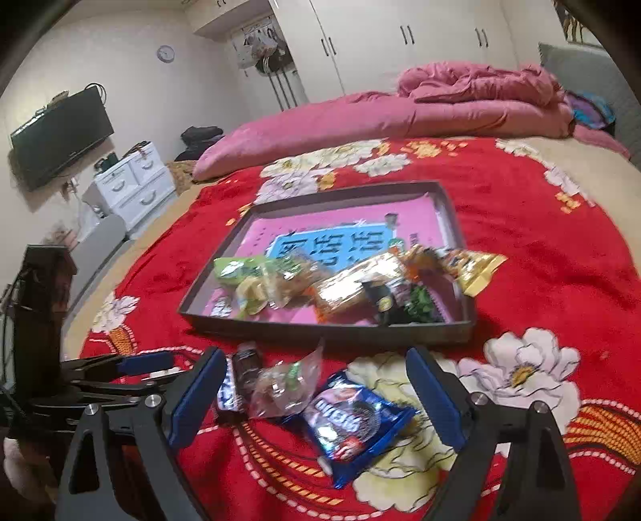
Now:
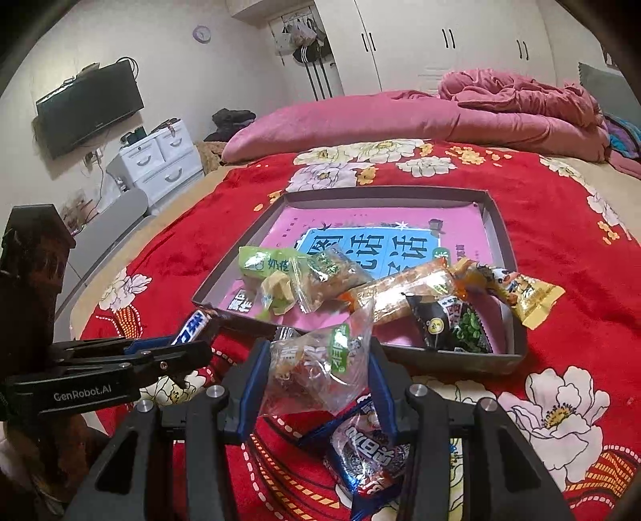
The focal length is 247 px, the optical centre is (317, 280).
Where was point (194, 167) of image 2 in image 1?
[167, 188]
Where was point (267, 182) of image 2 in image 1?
[237, 197]
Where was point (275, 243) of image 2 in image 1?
[247, 252]
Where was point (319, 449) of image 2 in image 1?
[298, 425]
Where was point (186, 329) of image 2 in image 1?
moved
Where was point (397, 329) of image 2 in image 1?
[359, 313]
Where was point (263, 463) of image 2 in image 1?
[253, 445]
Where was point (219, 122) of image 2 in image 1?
[188, 140]
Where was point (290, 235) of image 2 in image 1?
[260, 244]
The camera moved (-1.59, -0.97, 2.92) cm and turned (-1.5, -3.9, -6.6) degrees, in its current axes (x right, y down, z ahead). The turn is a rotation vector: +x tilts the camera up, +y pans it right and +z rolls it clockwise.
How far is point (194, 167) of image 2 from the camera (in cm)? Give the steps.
Same point in image 1: (167, 188)
Lens distortion: too large to triangulate
Depth by eye ≈ 140.7 cm
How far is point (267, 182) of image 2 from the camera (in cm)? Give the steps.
Same point in image 1: (237, 197)
Lens distortion: too large to triangulate
Depth by eye ≈ 49.9 cm
